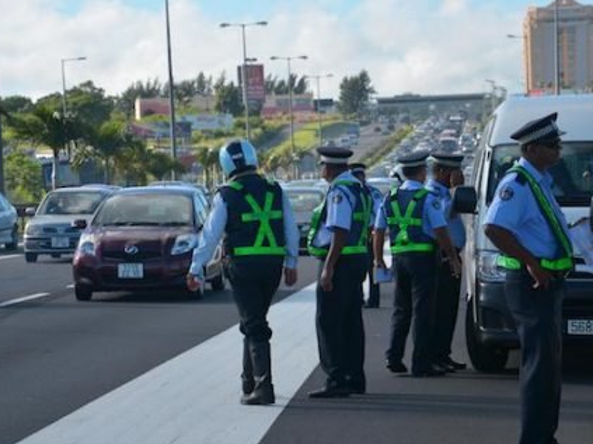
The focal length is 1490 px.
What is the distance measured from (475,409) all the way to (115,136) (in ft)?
202

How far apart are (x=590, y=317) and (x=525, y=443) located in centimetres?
362

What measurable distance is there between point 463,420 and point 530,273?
2.26 m

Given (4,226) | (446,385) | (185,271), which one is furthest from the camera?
(4,226)

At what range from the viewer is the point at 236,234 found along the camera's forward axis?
10.5 meters

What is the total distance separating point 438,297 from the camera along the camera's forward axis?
41.4ft

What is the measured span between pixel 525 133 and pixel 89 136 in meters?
59.1

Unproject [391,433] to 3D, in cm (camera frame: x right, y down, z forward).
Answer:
(60, 133, 935)

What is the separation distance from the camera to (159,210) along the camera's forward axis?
68.6 feet

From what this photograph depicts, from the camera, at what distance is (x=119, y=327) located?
16.6 meters

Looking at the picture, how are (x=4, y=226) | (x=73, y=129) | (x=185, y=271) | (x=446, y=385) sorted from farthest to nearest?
(x=73, y=129)
(x=4, y=226)
(x=185, y=271)
(x=446, y=385)

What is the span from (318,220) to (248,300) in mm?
1051

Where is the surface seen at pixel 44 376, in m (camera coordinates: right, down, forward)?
(-2.10, 1.28, 12.48)

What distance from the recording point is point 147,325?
16.7m

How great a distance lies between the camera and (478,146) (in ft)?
46.7

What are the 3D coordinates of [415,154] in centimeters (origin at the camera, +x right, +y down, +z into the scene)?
(98, -55, 1224)

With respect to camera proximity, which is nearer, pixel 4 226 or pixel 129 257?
pixel 129 257

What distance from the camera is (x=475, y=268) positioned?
11.5m

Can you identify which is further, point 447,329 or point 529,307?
point 447,329

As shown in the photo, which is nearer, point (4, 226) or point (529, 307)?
point (529, 307)

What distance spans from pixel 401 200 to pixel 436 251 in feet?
1.62

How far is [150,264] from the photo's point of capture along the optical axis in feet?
64.1

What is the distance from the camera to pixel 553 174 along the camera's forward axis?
1245 centimetres
